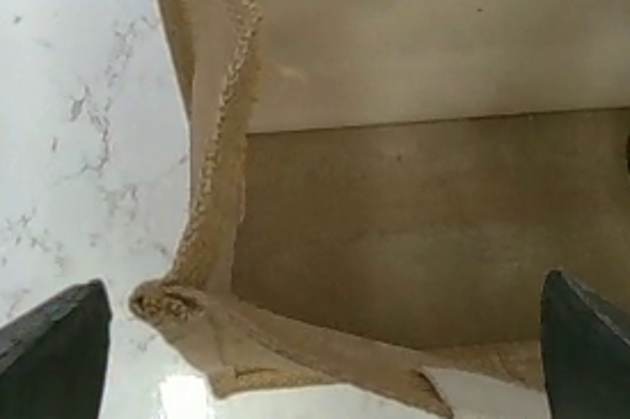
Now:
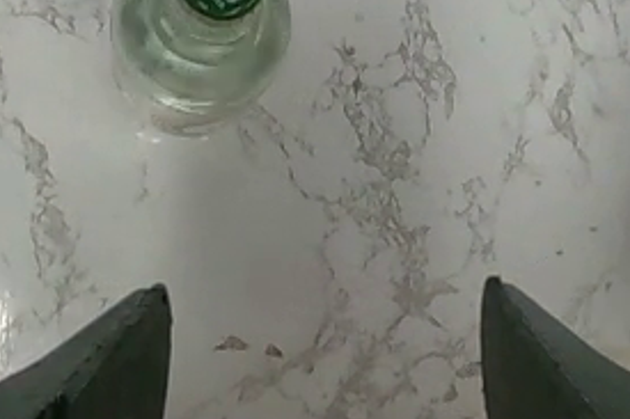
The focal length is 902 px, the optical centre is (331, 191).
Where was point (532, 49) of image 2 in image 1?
out of view
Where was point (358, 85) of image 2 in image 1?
out of view
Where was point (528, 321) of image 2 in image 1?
on the gripper
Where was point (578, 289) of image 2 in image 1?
out of view
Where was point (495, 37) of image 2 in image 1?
out of view
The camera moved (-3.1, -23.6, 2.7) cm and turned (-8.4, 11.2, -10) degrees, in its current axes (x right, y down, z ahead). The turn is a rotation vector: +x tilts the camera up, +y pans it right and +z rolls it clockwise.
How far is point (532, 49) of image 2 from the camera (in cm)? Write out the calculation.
In image 1: out of view, so can't triangulate
Estimated depth ≈ 46.5 cm
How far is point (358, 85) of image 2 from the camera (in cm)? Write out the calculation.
In image 1: out of view, so can't triangulate
Estimated depth ≈ 44.3 cm
